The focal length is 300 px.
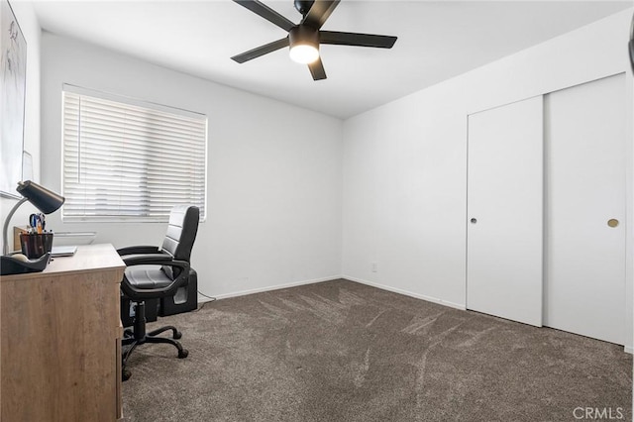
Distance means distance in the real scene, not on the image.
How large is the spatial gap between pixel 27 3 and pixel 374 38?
2379 mm

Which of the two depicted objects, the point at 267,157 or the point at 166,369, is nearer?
the point at 166,369

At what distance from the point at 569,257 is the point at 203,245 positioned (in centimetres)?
357

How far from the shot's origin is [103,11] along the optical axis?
7.36ft

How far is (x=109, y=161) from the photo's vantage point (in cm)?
287

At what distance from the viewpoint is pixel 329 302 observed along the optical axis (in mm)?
3422

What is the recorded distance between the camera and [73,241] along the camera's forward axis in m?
2.64

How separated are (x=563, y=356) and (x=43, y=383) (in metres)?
3.04

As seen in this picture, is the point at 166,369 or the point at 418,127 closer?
the point at 166,369

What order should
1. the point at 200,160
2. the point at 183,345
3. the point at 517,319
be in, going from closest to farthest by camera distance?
the point at 183,345 < the point at 517,319 < the point at 200,160

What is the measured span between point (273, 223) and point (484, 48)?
2998 mm

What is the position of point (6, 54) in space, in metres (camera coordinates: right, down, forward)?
(-1.50, -0.75, 1.43)

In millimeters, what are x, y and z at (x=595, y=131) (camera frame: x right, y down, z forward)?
(2269, -649, 2418)

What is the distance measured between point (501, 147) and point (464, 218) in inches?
32.0

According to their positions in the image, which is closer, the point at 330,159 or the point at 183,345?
the point at 183,345

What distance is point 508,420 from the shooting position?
1476 millimetres

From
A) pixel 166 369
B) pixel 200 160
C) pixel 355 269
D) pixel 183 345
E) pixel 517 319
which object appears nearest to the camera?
pixel 166 369

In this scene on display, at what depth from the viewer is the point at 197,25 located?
241 cm

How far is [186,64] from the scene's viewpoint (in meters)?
3.07

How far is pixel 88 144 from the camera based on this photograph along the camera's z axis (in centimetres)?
276

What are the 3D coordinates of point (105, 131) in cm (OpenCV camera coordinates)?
(-203, -77, 286)

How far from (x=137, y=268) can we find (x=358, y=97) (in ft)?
10.5

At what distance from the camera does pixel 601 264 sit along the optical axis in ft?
7.79
